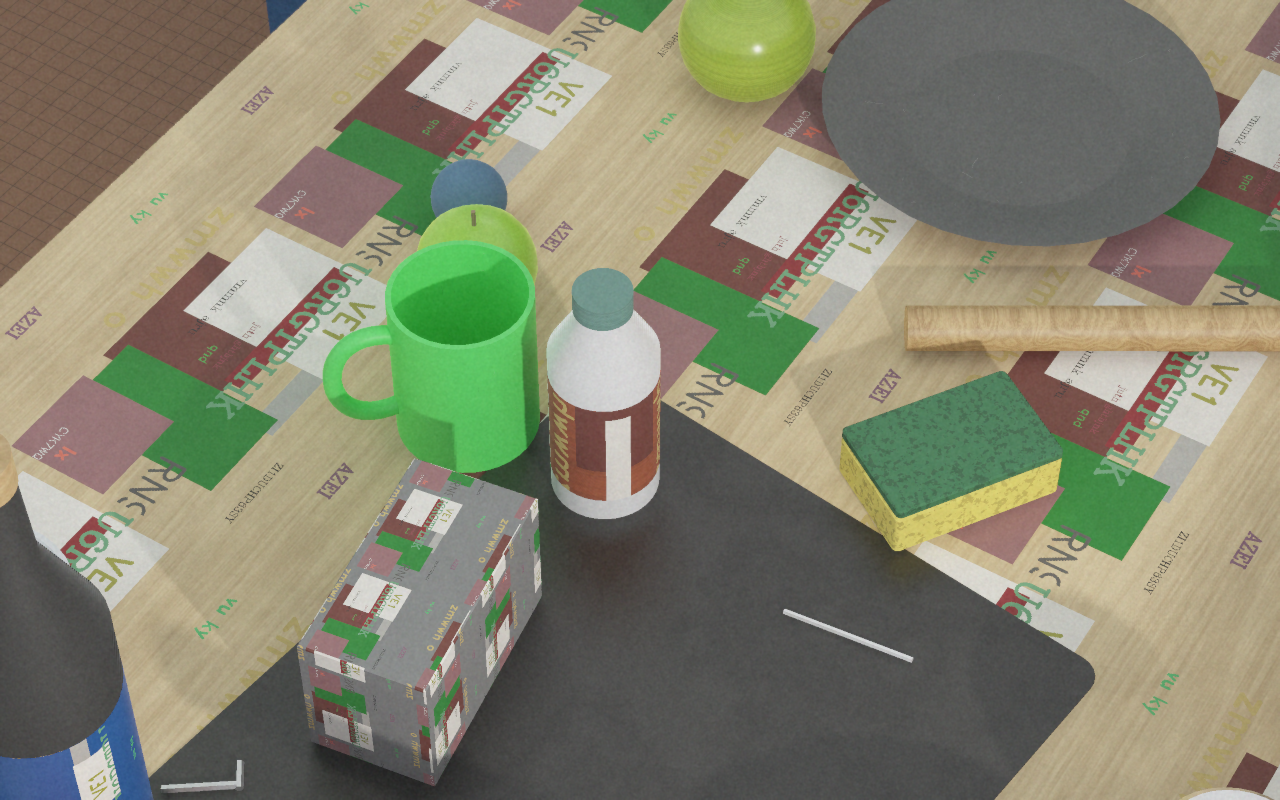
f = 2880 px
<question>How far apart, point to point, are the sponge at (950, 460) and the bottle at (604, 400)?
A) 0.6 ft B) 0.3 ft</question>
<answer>A)</answer>
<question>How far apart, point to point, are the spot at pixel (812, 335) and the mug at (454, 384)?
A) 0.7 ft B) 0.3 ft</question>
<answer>A)</answer>
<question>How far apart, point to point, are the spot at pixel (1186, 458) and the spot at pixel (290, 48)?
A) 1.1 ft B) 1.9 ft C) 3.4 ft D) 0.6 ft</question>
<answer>B)</answer>
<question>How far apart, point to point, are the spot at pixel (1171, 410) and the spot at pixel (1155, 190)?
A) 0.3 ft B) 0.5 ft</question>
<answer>B)</answer>
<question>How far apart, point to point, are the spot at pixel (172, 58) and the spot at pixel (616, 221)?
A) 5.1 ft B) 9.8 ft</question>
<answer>A)</answer>
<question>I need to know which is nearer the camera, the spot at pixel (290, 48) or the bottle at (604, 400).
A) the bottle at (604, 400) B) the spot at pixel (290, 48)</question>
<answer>A)</answer>
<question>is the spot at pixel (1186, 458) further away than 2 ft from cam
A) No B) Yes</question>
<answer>B)</answer>
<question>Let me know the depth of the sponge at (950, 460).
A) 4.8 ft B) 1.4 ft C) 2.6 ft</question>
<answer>A)</answer>
